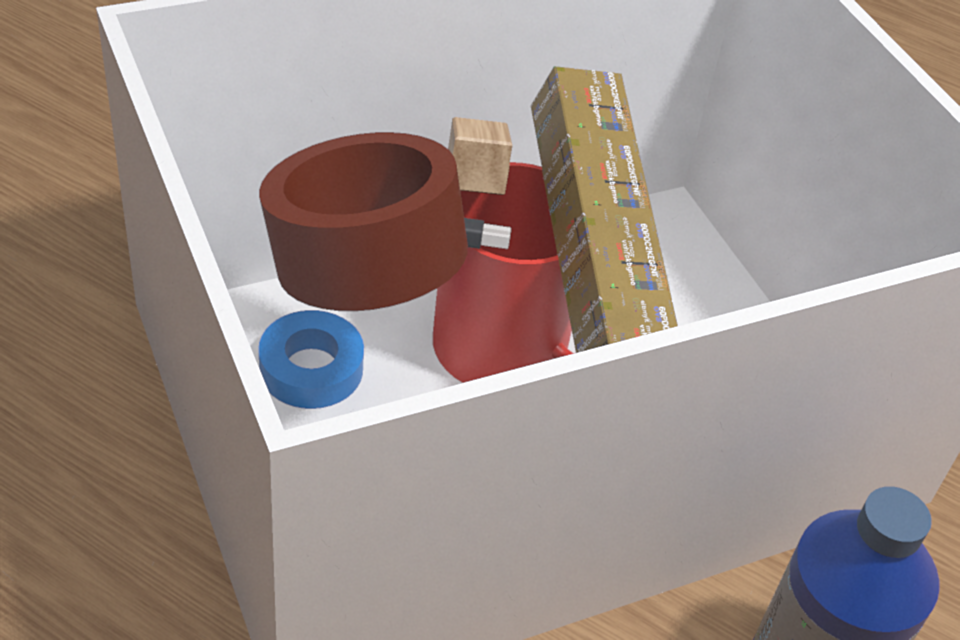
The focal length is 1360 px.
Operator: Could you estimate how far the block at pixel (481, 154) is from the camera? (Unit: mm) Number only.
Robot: 756
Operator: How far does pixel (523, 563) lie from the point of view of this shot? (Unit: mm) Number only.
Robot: 657
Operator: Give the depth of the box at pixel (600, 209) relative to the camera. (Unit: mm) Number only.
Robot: 725
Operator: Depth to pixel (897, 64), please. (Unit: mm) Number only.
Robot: 729
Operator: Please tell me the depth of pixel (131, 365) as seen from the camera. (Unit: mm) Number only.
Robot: 820
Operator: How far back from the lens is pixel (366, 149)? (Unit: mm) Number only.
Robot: 719
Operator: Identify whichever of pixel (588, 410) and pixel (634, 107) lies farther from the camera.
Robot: pixel (634, 107)
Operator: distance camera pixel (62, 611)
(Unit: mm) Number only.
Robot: 704
